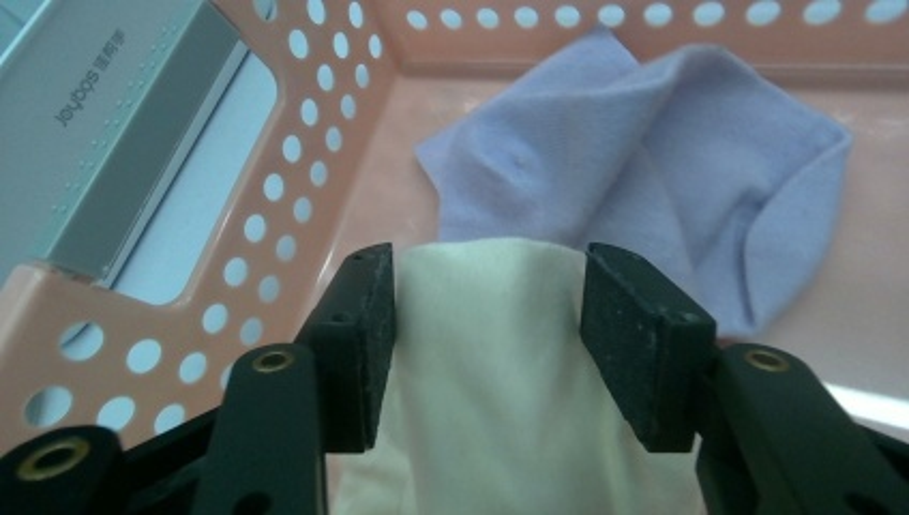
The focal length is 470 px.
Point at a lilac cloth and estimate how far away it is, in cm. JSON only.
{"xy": [661, 157], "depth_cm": 13.2}
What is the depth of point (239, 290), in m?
0.143
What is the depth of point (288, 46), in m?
0.148
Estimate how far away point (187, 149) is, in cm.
22.5
